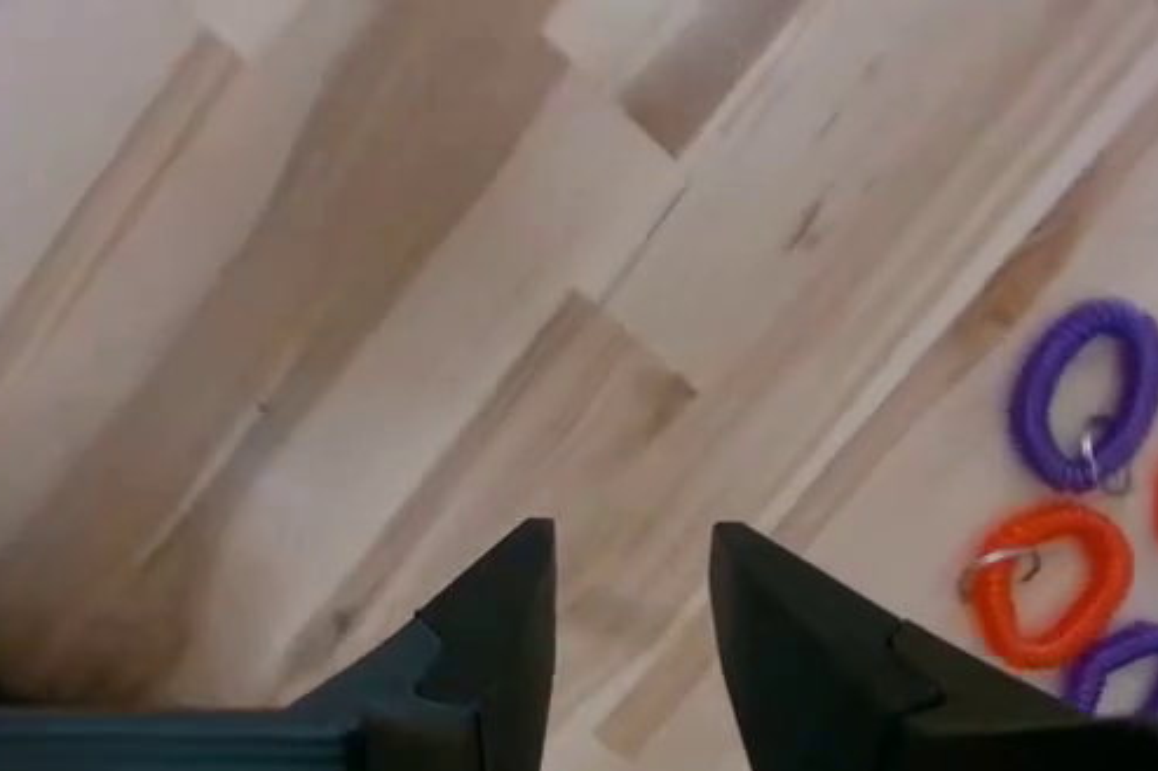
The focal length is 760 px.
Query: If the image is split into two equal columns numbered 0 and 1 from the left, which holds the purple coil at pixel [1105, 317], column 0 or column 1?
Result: column 1
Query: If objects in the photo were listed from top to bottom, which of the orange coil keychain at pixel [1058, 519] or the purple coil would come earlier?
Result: the purple coil
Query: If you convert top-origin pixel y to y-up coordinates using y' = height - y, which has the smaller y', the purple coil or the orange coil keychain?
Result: the orange coil keychain
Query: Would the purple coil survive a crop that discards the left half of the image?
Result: yes
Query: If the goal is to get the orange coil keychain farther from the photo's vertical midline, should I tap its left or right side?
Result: left
